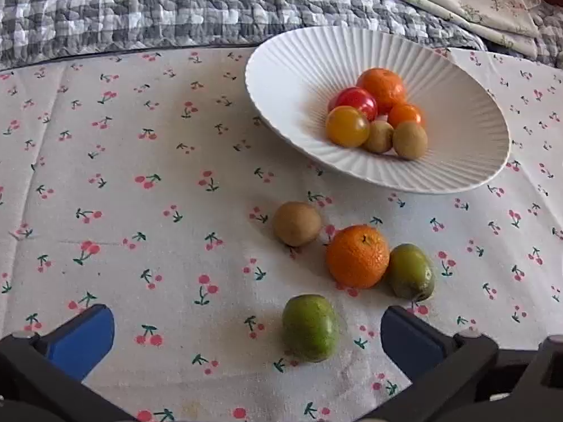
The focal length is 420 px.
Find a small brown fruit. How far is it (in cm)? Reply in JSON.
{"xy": [296, 224], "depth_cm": 24.4}
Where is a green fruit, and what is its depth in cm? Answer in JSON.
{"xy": [311, 330], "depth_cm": 19.9}
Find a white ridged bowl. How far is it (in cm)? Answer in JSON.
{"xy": [299, 69], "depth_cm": 34.2}
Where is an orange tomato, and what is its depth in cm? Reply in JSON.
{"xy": [387, 86], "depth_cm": 31.4}
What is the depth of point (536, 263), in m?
0.255
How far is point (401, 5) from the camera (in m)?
0.430
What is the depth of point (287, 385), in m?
0.200
